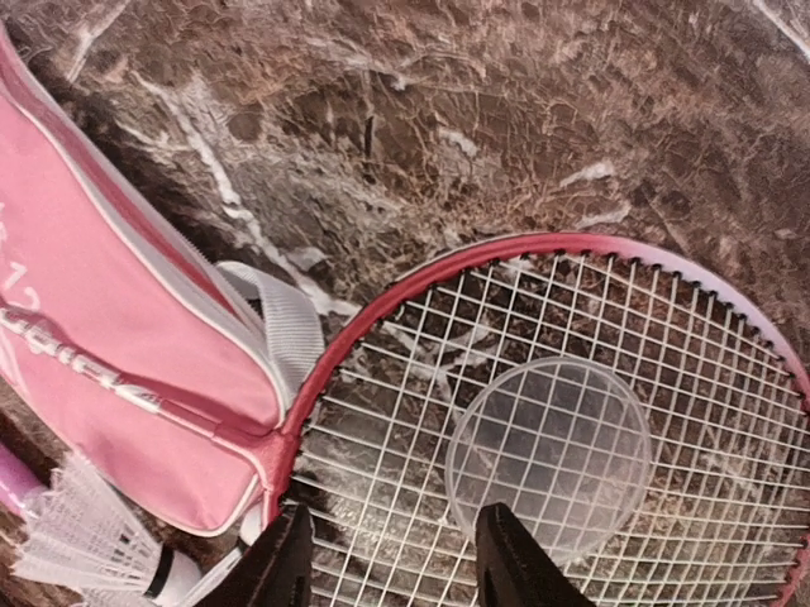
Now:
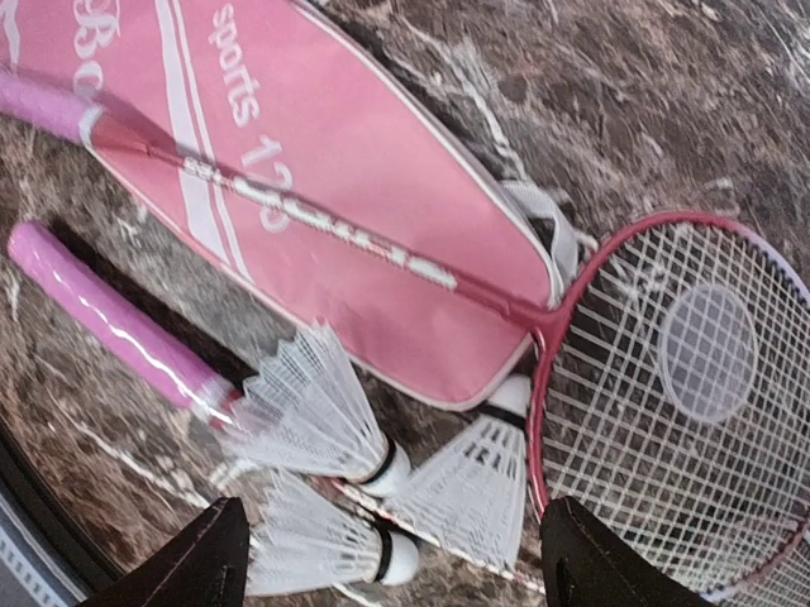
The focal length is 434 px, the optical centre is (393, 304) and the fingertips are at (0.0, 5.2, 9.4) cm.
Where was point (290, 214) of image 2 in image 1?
[30, 342]
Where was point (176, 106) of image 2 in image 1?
out of view
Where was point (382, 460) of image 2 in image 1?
[156, 579]
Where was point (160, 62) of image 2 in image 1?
out of view
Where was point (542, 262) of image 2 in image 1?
[260, 369]
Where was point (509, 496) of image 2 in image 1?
out of view
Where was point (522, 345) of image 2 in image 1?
[254, 473]
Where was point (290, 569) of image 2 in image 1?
out of view
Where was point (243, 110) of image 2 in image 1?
out of view
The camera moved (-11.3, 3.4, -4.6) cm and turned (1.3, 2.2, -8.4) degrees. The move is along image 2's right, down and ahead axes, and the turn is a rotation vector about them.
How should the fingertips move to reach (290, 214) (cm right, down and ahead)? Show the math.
In image 1: (30, 342)
Lens distortion: too large to triangulate
Depth ≈ 17.6 cm
Right of the camera ≈ -4.3 cm
Down from the camera ≈ -3.8 cm
From the fingertips = (right, down, depth) − fingertips = (-4.3, -3.8, 17.6) − (0.0, 5.2, 9.4) = (-4.3, -9.0, 8.2) cm
Between the fingers? no
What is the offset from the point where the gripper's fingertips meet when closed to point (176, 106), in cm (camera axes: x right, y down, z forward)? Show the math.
In image 1: out of view, so can't triangulate
Depth ≈ 19.0 cm
Right of the camera ≈ -11.3 cm
Down from the camera ≈ -10.2 cm
From the fingertips = (right, down, depth) − fingertips = (-11.3, -10.2, 19.0) − (0.0, 5.2, 9.4) = (-11.3, -15.4, 9.6) cm
Between the fingers? no
